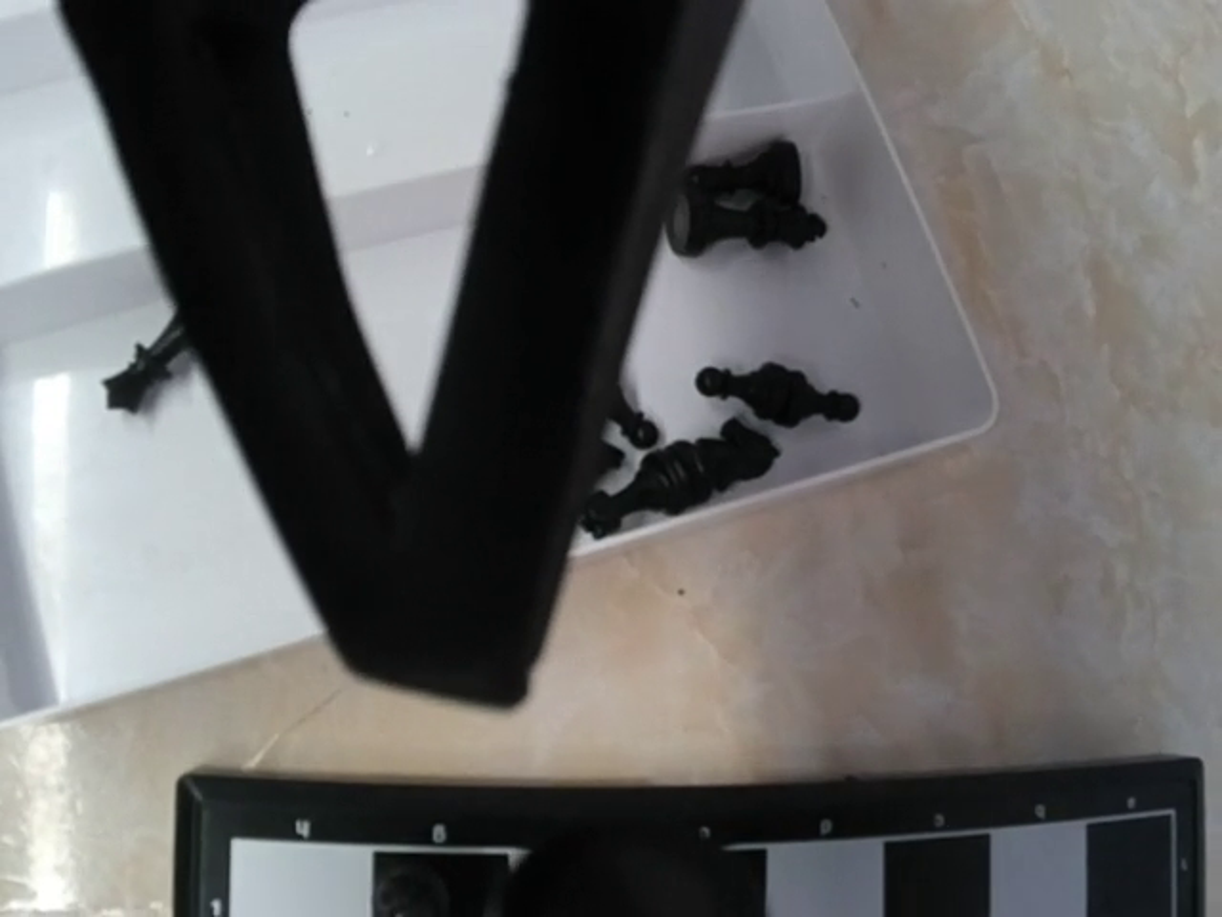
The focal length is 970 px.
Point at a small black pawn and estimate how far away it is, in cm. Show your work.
Pixel: (778, 392)
Opposite edges: (769, 422), (786, 369)
Size in pixels = √((786 - 769)² + (422 - 369)²) = 56 px
Actual size ≈ 1.5 cm
Depth = focal length × actual size / size in pixels = 970 × 1.5 / 56 = 26.0 cm
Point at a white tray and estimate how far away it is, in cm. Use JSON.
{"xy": [146, 572], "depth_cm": 23.1}
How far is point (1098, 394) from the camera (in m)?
0.293
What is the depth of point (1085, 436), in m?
0.289
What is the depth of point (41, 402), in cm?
23.6
